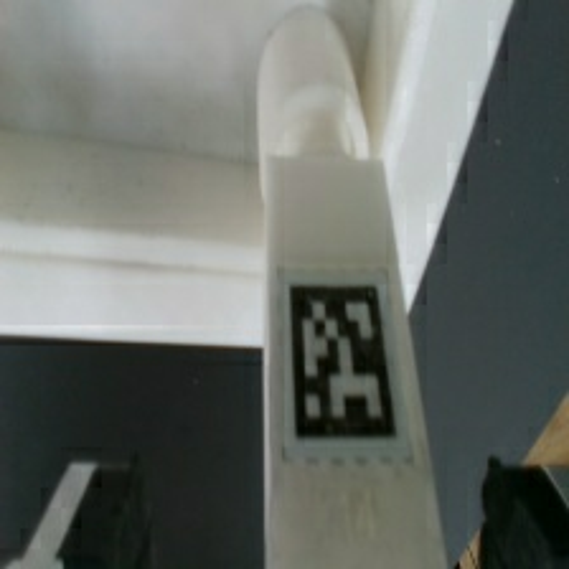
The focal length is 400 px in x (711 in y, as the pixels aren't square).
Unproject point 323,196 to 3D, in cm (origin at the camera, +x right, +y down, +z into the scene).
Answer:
(0.9, -1.2, 9.9)

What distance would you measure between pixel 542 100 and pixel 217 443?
183 mm

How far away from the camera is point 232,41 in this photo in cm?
12.9

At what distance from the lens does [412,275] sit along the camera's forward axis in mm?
147

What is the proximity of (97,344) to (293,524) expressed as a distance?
145mm

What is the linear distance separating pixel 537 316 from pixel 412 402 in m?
0.169

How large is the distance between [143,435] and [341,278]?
0.164 m

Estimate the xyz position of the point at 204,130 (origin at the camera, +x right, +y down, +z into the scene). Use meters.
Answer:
(-0.030, -0.030, 0.142)

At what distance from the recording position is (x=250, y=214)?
0.139 metres

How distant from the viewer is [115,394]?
202 millimetres

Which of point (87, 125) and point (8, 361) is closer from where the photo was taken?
point (87, 125)

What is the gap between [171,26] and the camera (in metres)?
0.125

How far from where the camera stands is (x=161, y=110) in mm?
137

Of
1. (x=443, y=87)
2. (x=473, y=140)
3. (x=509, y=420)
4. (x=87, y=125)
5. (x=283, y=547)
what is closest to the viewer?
(x=283, y=547)

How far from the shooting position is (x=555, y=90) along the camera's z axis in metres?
0.155

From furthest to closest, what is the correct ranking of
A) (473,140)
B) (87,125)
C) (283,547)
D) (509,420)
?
(509,420)
(473,140)
(87,125)
(283,547)

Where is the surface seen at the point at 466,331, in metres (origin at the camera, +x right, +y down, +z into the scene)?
(0.094, 0.015, 0.213)

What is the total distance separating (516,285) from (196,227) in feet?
0.528

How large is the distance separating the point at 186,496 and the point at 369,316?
19.5 centimetres

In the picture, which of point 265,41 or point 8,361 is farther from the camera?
point 8,361

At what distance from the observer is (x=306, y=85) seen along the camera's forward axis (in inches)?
4.41

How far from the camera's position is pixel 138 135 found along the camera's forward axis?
0.140m

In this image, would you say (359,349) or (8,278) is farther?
(8,278)
